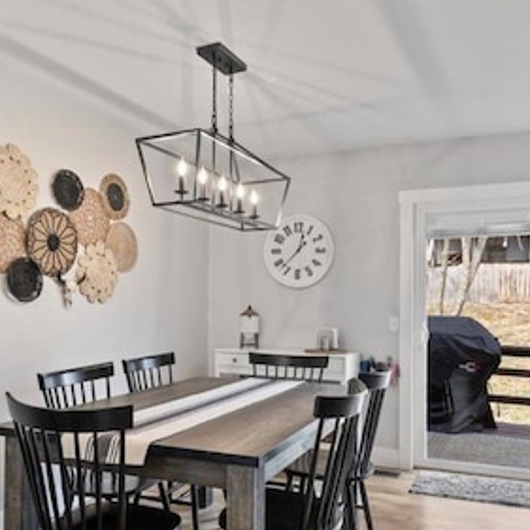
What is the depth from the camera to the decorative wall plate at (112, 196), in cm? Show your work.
Edge pixels: (106, 174), (125, 217)
Actual size across the view ≈ 31.4 cm
Size in the image = √((125 − 106)² + (217 − 174)²) = 47 px
Focal length ≈ 570 px
Distance = focal length × actual size ÷ size in the image = 570 × 31.4 ÷ 47 = 380.8 cm
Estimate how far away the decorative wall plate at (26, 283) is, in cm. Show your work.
Edge pixels: (24, 257), (24, 303)
Actual size across the view ≈ 25.4 cm
Size in the image = 303 − 257 = 46 px
Distance = focal length × actual size ÷ size in the image = 570 × 25.4 ÷ 46 = 314.7 cm
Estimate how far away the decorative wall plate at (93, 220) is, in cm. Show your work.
Edge pixels: (85, 188), (103, 242)
Actual size across the view ≈ 36.0 cm
Size in the image = √((103 − 85)² + (242 − 188)²) = 57 px
Distance = focal length × actual size ÷ size in the image = 570 × 36.0 ÷ 57 = 360.0 cm
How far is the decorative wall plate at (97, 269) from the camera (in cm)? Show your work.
Edge pixels: (97, 243), (97, 304)
Actual size across the view ≈ 39.0 cm
Size in the image = 304 − 243 = 61 px
Distance = focal length × actual size ÷ size in the image = 570 × 39.0 ÷ 61 = 364.4 cm
